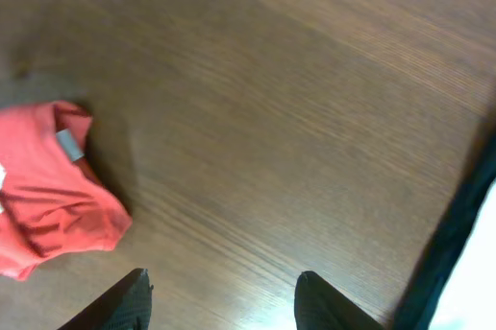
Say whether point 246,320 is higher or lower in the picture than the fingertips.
Lower.
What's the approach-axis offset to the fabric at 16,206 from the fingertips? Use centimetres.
20.4 centimetres.
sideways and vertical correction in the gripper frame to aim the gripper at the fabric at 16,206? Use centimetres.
Left by 21.5 centimetres, down by 9.6 centimetres.
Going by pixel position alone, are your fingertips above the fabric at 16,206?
No.
